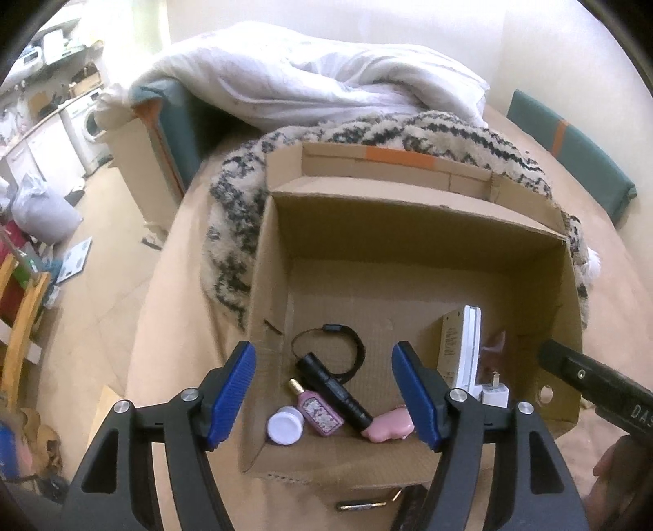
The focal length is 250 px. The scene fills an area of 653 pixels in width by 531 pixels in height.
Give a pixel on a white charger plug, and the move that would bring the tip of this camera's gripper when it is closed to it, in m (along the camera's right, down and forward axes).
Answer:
[494, 393], offset (0.158, 0.072, 0.045)

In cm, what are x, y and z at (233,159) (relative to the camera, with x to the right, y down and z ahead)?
(-14.6, -19.1, 35.8)

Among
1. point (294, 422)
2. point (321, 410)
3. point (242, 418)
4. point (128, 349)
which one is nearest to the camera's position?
point (242, 418)

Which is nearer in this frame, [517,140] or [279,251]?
[279,251]

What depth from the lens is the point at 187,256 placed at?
0.308 metres

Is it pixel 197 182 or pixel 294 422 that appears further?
pixel 197 182

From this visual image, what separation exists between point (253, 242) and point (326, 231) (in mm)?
79

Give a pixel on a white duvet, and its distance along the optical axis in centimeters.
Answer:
(326, 81), 42.3 centimeters

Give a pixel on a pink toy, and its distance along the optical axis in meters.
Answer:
(387,427), 0.182 meters

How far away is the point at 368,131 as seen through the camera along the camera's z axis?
1.120ft

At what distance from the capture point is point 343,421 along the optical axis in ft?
0.643

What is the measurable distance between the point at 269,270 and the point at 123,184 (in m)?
1.869

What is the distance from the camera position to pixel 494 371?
0.706ft

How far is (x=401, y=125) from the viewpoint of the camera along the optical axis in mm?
353

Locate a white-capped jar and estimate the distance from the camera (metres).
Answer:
[285, 426], 0.164 metres

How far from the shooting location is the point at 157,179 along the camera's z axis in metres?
0.615

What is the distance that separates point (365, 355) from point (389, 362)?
24 millimetres

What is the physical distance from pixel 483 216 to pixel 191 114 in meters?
0.499

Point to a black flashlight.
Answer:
(336, 392)

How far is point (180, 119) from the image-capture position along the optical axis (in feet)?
1.091

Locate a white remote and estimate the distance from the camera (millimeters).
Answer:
(467,347), 187 millimeters

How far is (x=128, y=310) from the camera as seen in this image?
761mm

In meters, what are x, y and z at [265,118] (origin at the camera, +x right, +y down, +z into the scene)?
(-0.114, -0.308, 0.408)
